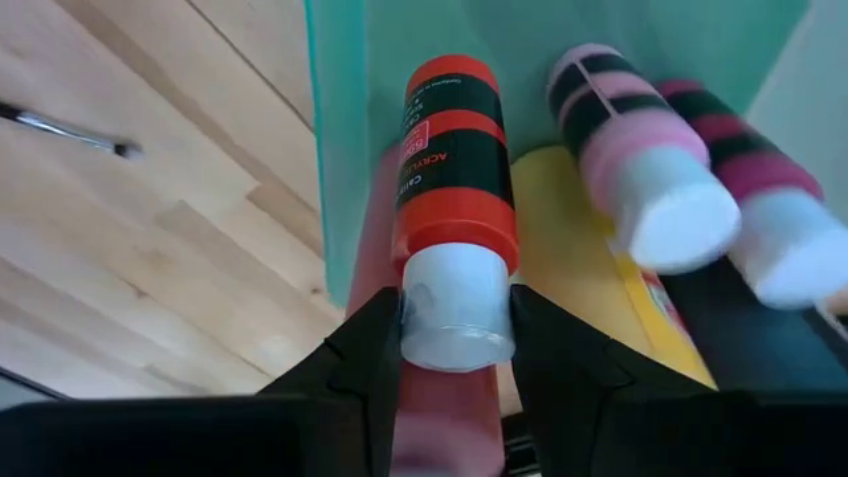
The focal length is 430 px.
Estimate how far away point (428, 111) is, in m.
0.126
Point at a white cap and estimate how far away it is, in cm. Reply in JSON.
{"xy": [457, 326], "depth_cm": 8.7}
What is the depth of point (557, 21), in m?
0.170
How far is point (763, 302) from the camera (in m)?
0.125
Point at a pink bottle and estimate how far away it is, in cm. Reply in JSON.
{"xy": [637, 147], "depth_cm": 12.2}
